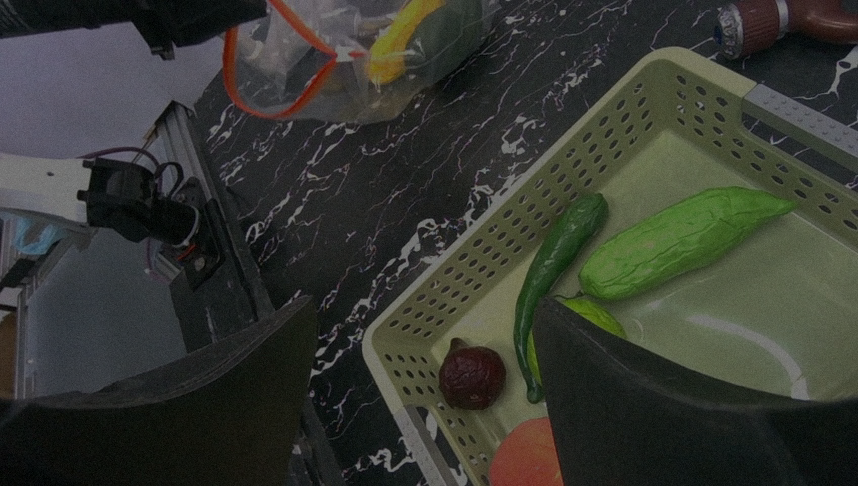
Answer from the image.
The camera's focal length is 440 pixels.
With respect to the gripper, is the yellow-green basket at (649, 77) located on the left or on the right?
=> right
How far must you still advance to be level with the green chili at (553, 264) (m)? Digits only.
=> 0.119
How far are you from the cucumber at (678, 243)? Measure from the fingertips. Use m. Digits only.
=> 0.202
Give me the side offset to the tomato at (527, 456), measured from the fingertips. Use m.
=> 0.062 right
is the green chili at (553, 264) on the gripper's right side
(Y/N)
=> Y
